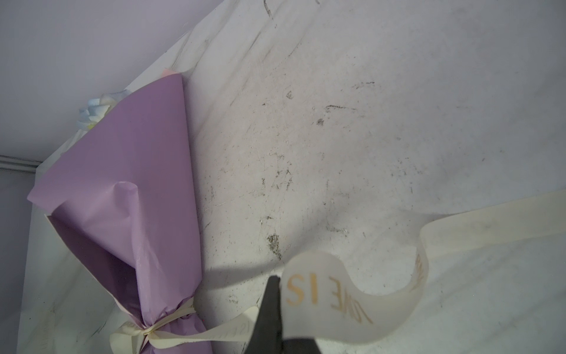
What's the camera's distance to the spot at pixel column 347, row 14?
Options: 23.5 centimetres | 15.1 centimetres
23.5 centimetres
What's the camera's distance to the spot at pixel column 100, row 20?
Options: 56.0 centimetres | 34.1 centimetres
34.1 centimetres
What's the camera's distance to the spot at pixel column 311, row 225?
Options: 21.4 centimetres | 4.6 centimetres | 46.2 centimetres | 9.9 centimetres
21.4 centimetres
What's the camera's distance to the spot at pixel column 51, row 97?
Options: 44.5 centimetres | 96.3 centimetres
44.5 centimetres
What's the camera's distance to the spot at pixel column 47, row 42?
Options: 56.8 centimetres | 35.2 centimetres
35.2 centimetres
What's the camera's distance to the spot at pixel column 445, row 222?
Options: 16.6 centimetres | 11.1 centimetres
16.6 centimetres
